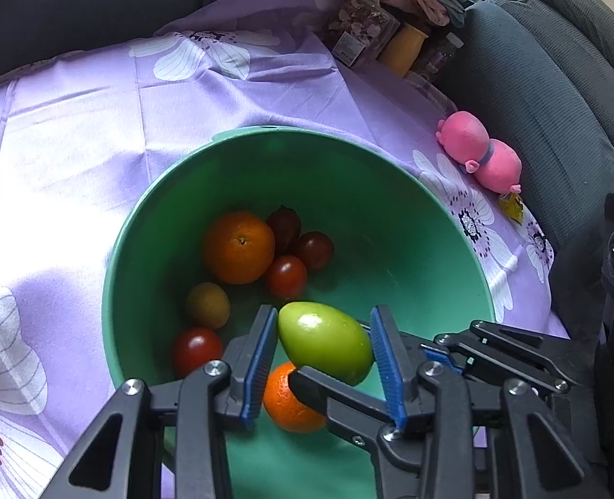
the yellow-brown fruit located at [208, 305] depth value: 14.9 centimeters
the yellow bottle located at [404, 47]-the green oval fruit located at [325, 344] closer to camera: The green oval fruit
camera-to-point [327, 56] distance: 32.1 centimeters
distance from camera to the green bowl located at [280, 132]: 15.2 centimeters
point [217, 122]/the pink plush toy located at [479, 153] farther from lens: The pink plush toy located at [479, 153]
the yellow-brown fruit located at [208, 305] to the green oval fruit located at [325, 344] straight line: 7.6 centimeters
